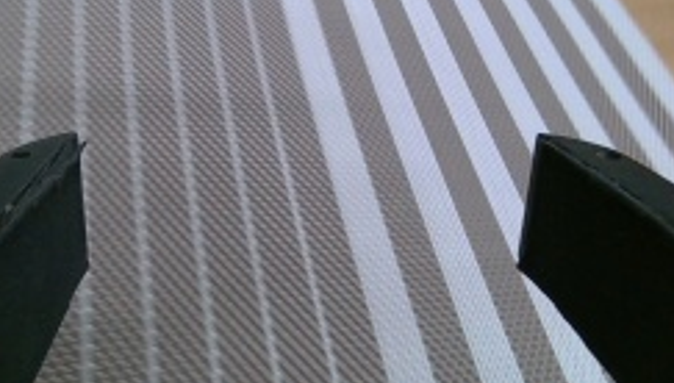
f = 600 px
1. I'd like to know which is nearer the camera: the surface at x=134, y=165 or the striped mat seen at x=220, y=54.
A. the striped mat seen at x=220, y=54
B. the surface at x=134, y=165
B.
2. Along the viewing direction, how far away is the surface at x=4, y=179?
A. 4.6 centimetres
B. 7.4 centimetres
B.
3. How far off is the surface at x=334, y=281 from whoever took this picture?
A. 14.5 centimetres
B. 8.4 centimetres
A.
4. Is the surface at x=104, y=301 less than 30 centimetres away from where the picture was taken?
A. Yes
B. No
A.
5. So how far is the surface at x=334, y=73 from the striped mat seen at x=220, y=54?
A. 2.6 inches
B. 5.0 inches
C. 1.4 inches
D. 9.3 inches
C.
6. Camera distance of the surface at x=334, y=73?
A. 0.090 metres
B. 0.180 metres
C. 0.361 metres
B.
